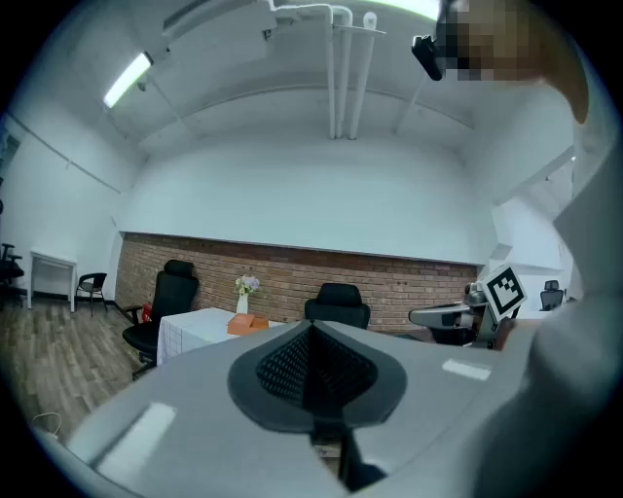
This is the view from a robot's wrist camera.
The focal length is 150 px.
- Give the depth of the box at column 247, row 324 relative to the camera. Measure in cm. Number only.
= 84.5
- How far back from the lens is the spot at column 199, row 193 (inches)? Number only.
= 55.7
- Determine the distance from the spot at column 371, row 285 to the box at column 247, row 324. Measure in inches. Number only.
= 40.4
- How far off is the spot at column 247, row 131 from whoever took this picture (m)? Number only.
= 1.612
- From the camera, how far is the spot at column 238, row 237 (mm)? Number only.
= 1247
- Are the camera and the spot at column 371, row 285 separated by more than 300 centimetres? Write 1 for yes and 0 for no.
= 0
